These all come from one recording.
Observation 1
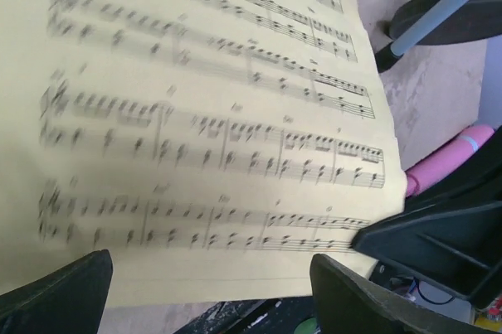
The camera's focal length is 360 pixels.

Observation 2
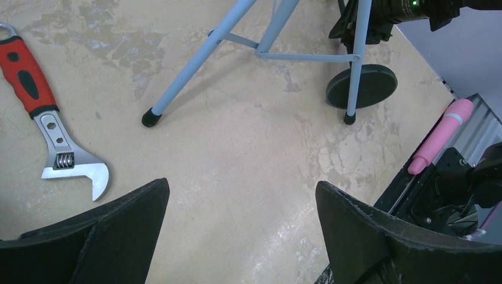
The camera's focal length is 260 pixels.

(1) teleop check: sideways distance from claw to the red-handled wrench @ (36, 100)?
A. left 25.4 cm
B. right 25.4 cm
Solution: A
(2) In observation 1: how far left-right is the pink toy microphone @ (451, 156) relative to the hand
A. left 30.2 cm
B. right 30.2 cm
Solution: B
